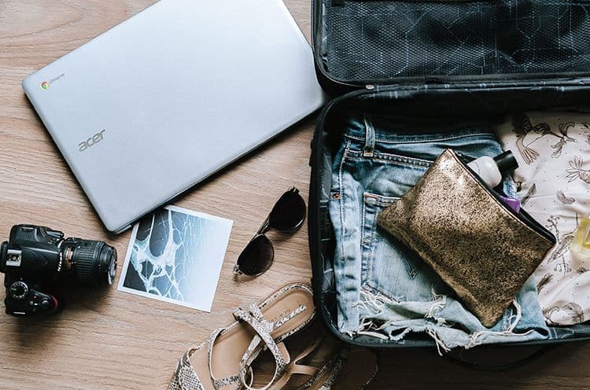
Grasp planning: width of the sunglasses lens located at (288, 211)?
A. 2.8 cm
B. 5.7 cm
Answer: B.
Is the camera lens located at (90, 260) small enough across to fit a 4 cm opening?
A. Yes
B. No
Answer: B.
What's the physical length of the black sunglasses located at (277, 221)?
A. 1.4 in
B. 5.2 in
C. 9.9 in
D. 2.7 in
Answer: B.
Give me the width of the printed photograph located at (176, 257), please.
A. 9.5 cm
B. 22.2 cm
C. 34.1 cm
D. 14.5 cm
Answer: D.
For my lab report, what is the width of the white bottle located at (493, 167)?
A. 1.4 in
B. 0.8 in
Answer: A.
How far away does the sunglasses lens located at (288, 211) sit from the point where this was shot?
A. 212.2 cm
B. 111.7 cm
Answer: B.
